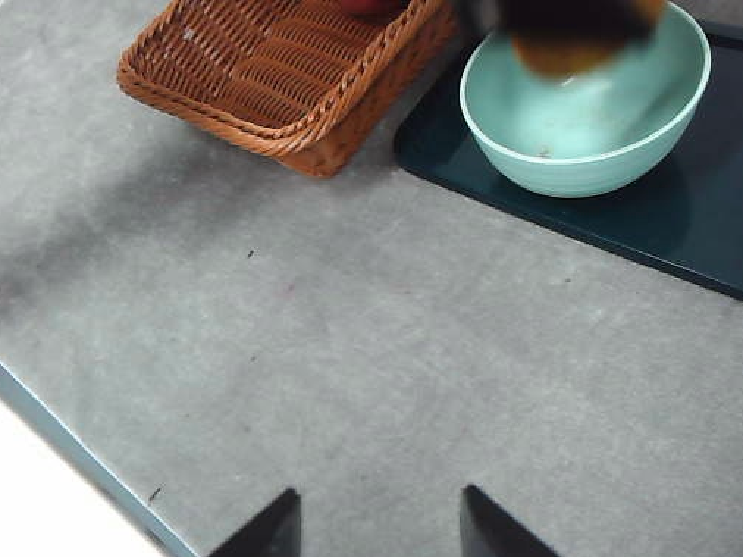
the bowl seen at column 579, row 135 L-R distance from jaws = right 11.6 centimeters
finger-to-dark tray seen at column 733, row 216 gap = 29.1 centimeters
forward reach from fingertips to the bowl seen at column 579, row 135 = 29.8 centimeters
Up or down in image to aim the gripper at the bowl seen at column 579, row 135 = up
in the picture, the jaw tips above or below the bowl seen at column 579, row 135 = below
